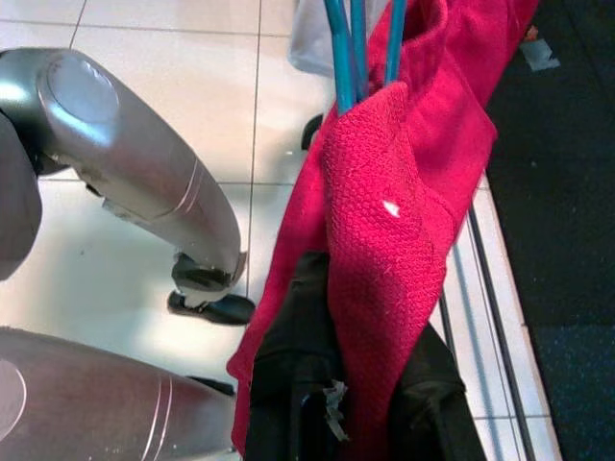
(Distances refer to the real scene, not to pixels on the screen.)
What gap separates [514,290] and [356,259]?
35.45 inches

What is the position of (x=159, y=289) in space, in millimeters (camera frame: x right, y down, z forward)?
(-305, 127, 807)

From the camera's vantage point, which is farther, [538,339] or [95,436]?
[538,339]

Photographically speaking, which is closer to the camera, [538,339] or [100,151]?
[100,151]

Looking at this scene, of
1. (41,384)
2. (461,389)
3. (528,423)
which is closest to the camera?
(461,389)

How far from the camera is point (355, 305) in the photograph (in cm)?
6.1

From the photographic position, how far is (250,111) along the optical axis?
101.7 cm

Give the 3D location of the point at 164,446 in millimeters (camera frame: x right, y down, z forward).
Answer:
(-123, 190, 339)

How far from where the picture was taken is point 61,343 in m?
0.29

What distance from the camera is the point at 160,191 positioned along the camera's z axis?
35.2 cm

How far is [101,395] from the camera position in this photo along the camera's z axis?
0.952 feet

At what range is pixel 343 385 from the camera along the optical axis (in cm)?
5.9

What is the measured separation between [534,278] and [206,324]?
70.8 centimetres

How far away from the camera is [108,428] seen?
11.39 inches

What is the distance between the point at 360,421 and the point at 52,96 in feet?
0.98

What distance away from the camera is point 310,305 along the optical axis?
6.7cm

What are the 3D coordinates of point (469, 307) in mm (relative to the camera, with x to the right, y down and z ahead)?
(344, 168, 818)

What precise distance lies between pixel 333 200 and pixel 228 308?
73.9 centimetres

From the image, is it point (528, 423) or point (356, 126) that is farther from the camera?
point (528, 423)

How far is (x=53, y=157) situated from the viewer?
29.0cm

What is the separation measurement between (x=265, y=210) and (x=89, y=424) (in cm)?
64.6

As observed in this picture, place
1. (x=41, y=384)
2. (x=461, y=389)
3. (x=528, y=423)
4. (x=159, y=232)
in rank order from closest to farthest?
(x=461, y=389), (x=41, y=384), (x=159, y=232), (x=528, y=423)

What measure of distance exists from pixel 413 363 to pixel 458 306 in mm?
831
